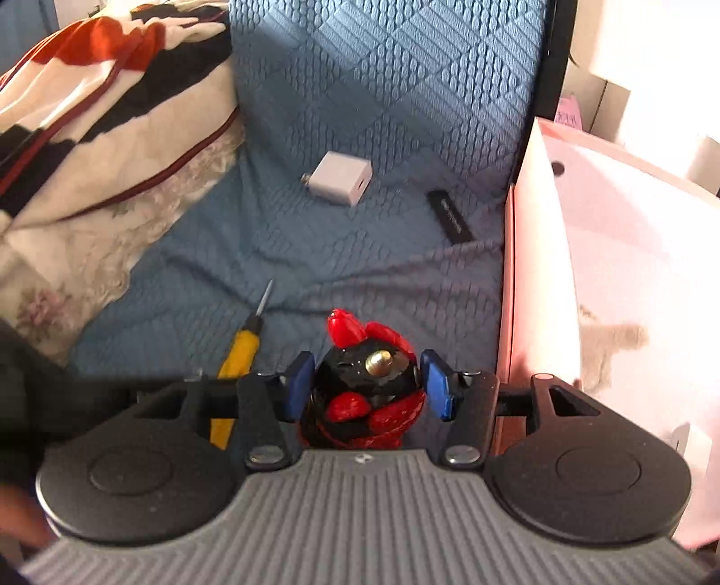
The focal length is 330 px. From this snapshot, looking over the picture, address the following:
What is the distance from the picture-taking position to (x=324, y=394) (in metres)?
0.128

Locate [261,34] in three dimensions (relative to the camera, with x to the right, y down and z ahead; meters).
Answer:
(-0.119, -0.279, 0.287)

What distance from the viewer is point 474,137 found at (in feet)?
1.005

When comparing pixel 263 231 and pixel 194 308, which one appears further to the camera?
pixel 263 231

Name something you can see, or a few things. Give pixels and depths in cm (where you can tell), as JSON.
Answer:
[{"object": "flat black stick", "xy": [450, 216], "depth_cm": 33.8}, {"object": "pink open box", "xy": [522, 288], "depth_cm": 22.2}, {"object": "lace-edged floral blanket", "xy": [90, 158]}, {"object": "white charger plug", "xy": [342, 178], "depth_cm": 33.1}]

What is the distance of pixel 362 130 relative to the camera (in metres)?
0.331

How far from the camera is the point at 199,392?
0.258 ft

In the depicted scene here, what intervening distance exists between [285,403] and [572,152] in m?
0.322

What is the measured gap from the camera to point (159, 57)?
256mm

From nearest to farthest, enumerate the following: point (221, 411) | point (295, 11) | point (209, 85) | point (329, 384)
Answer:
point (221, 411)
point (329, 384)
point (295, 11)
point (209, 85)

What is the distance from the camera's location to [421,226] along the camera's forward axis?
33.3 centimetres

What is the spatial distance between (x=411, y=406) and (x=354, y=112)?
30.4 centimetres

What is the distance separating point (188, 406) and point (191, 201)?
34.5 centimetres

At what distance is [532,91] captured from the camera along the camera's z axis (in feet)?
0.837

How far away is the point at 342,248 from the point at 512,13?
11.15 inches

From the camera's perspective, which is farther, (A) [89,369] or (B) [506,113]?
(B) [506,113]

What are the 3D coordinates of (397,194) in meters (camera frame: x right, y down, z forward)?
(0.034, -0.094, 0.353)

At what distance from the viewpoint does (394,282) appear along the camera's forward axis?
27.8 cm
